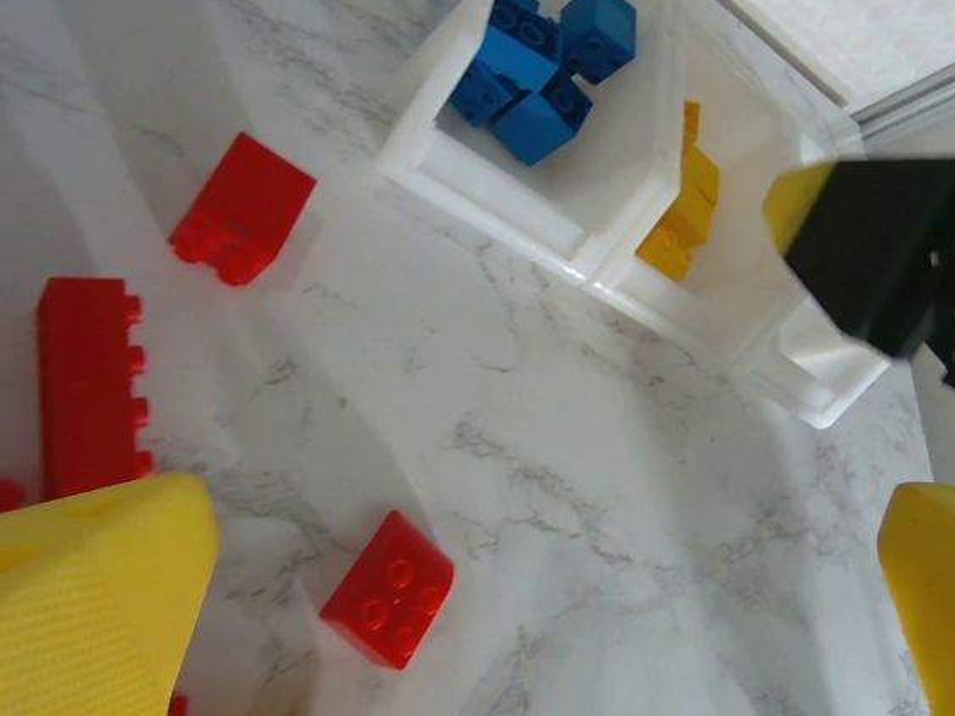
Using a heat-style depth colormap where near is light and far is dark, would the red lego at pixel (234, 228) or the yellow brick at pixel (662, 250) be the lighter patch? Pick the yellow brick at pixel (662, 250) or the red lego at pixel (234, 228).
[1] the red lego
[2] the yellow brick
1
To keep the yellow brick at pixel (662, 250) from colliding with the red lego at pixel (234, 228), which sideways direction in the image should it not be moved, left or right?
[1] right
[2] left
2
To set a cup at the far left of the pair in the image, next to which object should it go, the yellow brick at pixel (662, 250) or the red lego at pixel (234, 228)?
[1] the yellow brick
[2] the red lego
2
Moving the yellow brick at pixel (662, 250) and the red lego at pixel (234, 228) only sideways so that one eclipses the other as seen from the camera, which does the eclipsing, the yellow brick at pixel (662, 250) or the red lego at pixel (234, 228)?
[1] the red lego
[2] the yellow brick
1
